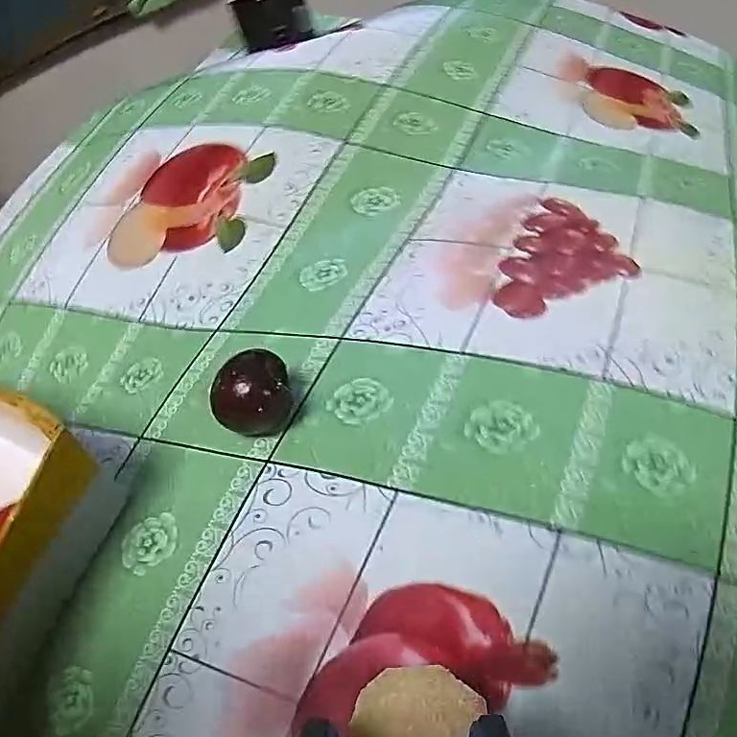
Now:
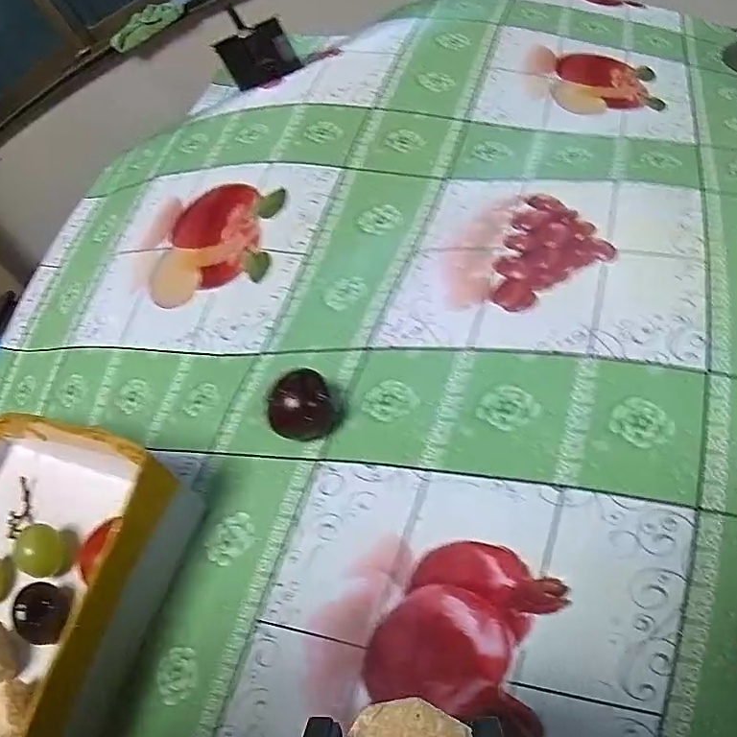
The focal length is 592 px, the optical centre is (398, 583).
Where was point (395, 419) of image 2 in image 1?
[364, 424]
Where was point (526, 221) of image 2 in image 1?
[540, 223]
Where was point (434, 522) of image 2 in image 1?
[397, 555]
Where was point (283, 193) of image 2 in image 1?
[273, 159]
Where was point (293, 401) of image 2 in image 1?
[244, 387]
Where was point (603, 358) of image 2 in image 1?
[618, 384]
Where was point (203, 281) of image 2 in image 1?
[168, 243]
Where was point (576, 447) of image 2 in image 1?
[579, 484]
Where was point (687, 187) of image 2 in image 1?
[719, 216]
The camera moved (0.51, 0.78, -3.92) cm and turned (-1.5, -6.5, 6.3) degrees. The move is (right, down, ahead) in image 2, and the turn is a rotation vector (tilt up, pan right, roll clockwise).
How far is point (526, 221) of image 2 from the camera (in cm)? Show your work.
Same point in image 1: (540, 223)
Lens distortion: too large to triangulate
Estimated depth ≈ 24.9 cm
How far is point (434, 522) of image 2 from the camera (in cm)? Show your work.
Same point in image 1: (397, 555)
Lens distortion: small
Without the rotation = (397, 555) rotated by (1.5, 6.5, -6.3) degrees = (460, 536)
Shift in x = 460 − 434 = 26 px
Pixels from centre = 460 − 398 = 62 px
Depth = (focal length × move right − pixels from centre × move ahead) ÷ shift = (592 × 0.51 − 62 × (-3.92)) ÷ 26 = (301.92 − (-243.04)) ÷ 26 = 544.96 ÷ 26 = 21.0 cm
